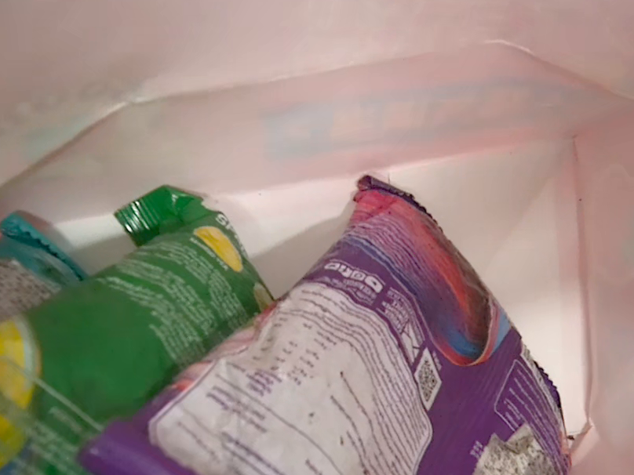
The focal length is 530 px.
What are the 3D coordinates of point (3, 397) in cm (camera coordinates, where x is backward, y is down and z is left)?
(-9.1, 2.6, 5.4)

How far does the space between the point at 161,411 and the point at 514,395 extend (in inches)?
4.83

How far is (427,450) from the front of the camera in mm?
127

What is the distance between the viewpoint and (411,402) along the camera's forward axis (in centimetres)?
12.9

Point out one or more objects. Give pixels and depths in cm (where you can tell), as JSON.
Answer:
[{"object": "green-yellow packet", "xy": [94, 373]}, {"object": "purple packet", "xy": [340, 437], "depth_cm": 10.6}]

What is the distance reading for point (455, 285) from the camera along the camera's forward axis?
0.165 m

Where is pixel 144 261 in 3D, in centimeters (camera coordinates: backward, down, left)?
(-13.6, 0.7, 4.3)

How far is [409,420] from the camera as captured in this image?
0.126 meters

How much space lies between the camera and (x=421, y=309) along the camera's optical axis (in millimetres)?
149

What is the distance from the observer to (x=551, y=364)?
20.4cm

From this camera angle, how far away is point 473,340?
0.533 ft

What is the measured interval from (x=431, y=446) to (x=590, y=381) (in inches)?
4.29

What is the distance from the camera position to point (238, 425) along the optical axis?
0.096 m
